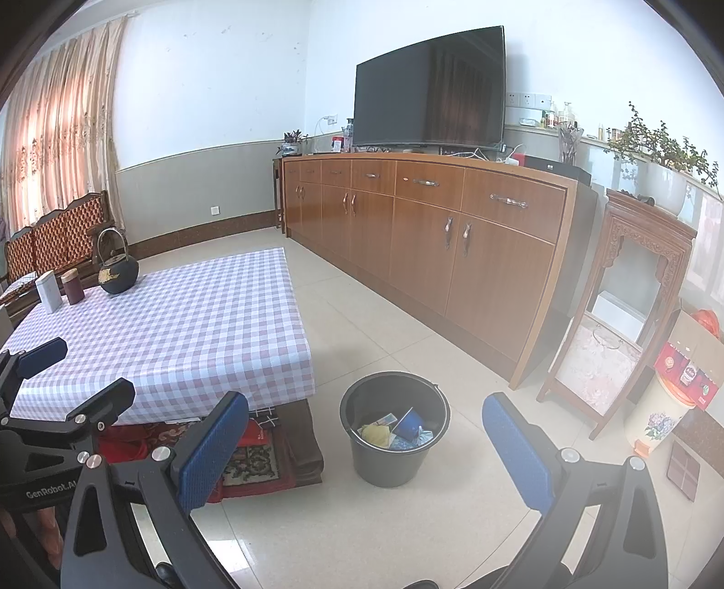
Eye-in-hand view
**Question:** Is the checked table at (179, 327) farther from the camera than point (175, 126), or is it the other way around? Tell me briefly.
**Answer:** Point (175, 126) is further away.

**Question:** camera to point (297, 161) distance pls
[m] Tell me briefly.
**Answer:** 2.039 metres or so.

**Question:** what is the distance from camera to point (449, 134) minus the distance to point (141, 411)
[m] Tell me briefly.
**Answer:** Point (449, 134) is farther by 0.844 metres.

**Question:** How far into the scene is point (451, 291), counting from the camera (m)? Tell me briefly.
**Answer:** Depth: 1.102 metres.

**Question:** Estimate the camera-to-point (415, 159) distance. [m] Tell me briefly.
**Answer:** About 1.068 metres.

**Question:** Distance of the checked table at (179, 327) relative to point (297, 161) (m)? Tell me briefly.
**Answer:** Close to 1.952 metres.

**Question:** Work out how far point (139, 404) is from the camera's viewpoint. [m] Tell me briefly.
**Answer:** It's roughly 0.332 metres from the lens.

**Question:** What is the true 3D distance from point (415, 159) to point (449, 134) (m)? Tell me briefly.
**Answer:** About 0.330 metres, straight-line.

